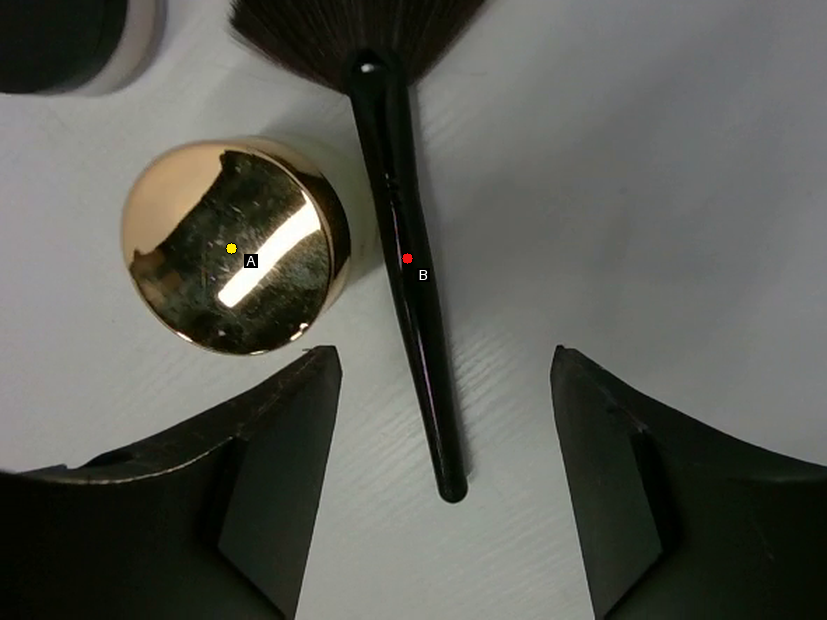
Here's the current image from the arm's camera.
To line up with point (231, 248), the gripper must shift left.
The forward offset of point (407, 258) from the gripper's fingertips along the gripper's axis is 3.2 centimeters.
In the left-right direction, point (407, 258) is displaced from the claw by 1.1 centimeters left.
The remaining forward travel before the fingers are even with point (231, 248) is 1.2 centimeters.
